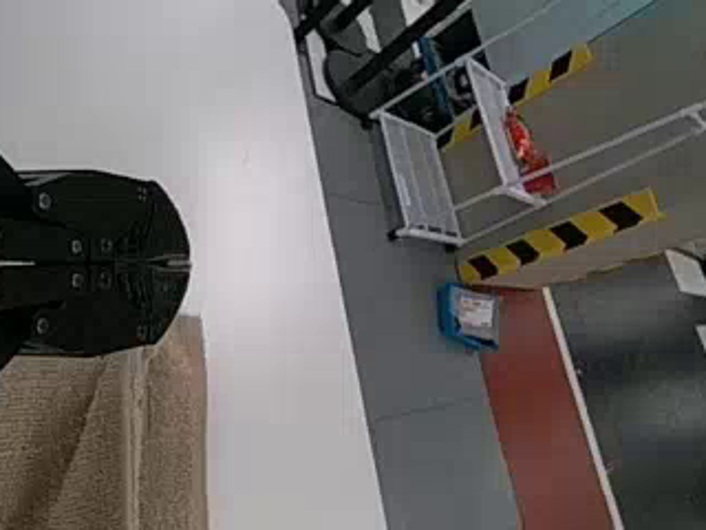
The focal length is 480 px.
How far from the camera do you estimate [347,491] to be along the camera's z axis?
13.34 inches

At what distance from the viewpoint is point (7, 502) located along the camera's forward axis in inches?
8.13

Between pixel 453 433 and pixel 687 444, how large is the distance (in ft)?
9.751

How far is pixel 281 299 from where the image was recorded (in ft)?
1.168

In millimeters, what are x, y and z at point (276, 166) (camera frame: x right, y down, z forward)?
(-64, -82, 398)

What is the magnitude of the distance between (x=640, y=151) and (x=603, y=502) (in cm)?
174.4

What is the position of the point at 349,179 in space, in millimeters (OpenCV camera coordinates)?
(-13, -322, 1809)

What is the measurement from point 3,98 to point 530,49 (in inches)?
80.38

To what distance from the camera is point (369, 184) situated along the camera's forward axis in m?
1.886

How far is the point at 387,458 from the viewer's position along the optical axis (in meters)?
1.453

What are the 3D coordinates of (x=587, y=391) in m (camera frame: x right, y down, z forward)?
(1.316, 0.712, 2.678)

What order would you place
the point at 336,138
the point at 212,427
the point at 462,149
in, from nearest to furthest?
the point at 212,427
the point at 336,138
the point at 462,149

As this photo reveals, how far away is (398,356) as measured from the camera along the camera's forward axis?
1654 mm

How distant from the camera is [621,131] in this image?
1669mm

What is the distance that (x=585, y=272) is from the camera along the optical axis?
2.360 metres

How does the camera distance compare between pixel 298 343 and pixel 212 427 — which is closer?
pixel 212 427

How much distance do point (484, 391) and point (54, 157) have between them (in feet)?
6.272

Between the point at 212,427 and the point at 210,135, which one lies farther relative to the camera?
the point at 210,135

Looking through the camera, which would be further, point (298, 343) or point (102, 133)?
point (298, 343)

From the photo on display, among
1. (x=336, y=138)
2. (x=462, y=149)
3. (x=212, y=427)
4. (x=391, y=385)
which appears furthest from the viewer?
(x=462, y=149)

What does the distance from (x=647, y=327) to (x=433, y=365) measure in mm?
3028

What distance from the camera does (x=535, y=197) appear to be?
5.661ft

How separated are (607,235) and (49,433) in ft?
6.072
